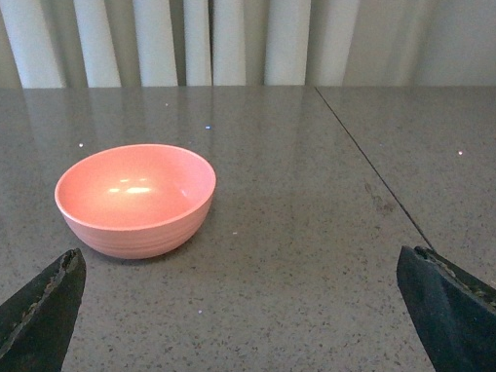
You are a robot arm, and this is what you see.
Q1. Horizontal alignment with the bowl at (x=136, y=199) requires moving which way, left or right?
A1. left

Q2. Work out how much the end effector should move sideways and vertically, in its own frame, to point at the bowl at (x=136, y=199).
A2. 7.0 cm to the left, then 14.9 cm down

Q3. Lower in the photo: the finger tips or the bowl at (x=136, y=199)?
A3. the finger tips

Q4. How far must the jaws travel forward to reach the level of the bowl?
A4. 24.5 cm

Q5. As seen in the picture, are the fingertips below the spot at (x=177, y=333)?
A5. no

